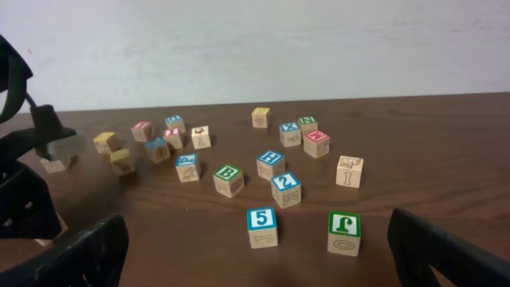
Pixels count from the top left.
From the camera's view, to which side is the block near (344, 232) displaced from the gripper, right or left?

right

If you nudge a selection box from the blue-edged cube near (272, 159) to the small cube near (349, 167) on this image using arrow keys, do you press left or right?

right

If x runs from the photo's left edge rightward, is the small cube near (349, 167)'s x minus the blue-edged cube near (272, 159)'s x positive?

yes

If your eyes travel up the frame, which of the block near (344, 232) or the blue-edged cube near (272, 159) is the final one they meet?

the blue-edged cube

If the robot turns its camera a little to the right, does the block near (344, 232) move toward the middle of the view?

yes

